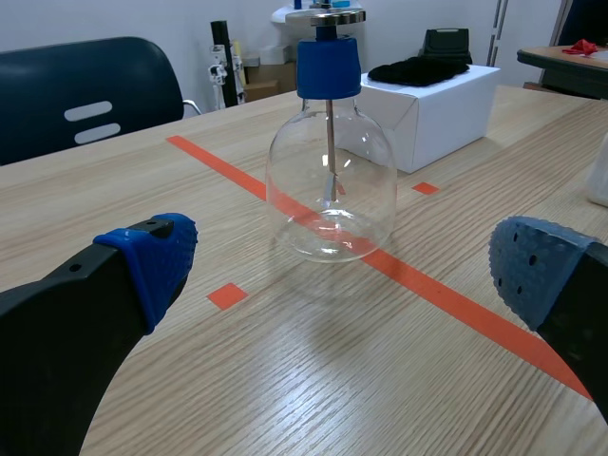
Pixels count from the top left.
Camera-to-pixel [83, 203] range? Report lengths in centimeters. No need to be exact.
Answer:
36 cm.
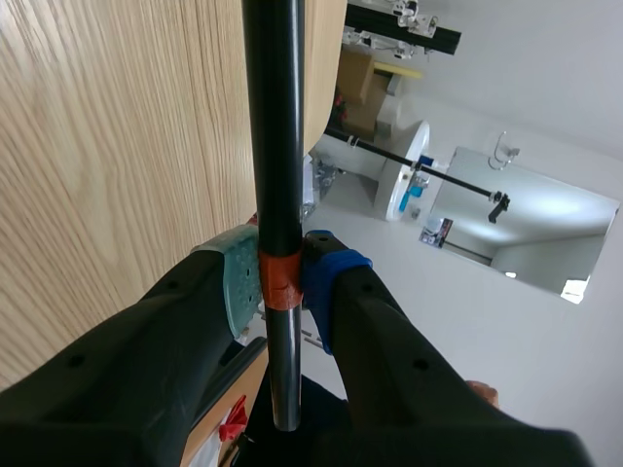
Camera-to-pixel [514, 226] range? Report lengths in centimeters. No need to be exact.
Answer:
210 cm.
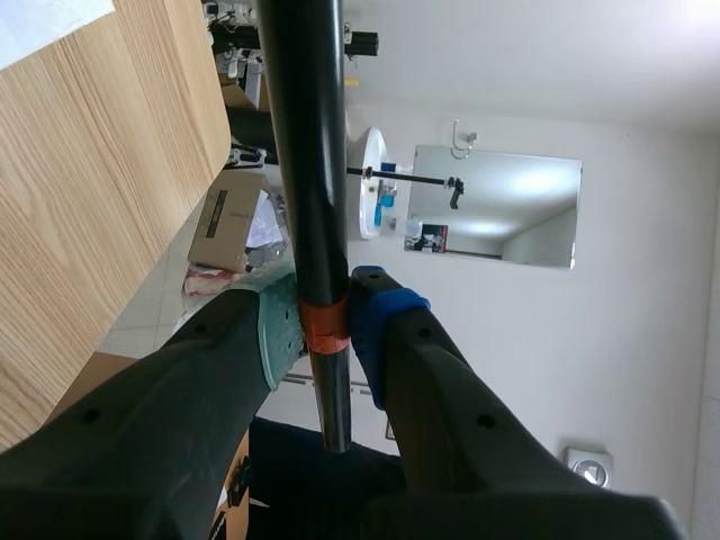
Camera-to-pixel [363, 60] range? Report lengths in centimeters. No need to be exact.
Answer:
209 cm.
